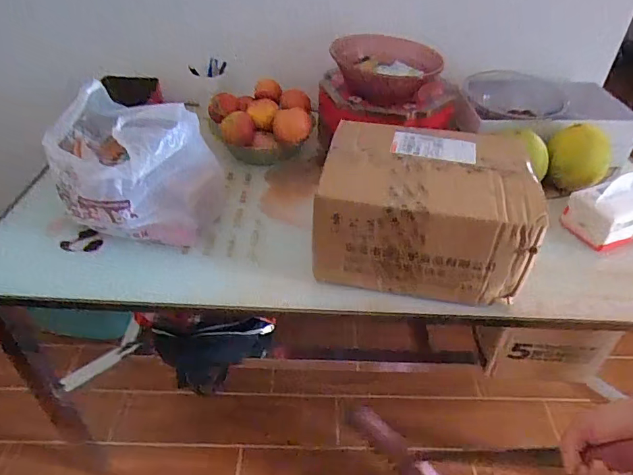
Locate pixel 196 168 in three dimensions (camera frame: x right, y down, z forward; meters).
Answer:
(-0.199, -0.114, 0.755)

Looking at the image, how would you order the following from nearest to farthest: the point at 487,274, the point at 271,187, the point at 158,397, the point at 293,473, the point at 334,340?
1. the point at 487,274
2. the point at 271,187
3. the point at 334,340
4. the point at 293,473
5. the point at 158,397

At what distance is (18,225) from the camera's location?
0.92m

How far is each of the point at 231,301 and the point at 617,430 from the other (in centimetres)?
50.0

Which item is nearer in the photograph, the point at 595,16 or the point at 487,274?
the point at 487,274

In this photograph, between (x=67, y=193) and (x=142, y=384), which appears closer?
(x=67, y=193)

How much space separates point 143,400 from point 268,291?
838 millimetres

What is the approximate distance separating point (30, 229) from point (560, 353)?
1098 millimetres

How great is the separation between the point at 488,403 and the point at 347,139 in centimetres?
100.7

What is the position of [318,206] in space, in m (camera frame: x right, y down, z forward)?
(0.002, -0.044, 0.635)

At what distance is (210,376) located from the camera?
3.358ft

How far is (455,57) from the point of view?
101.7 cm

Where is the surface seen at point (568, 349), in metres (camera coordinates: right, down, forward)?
(0.512, 0.228, 0.927)

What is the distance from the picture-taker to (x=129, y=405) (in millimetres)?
1294

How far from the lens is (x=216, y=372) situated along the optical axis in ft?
3.36

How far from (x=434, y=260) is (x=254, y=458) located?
82.2 cm

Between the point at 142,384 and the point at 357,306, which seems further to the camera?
the point at 142,384

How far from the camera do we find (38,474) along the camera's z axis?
1137mm

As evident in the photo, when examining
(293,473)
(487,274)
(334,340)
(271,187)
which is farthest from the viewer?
(293,473)

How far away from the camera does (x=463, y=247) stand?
0.62 m

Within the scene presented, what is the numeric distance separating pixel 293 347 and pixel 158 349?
296mm

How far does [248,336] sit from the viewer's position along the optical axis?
1.02 m

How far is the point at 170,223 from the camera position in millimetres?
759
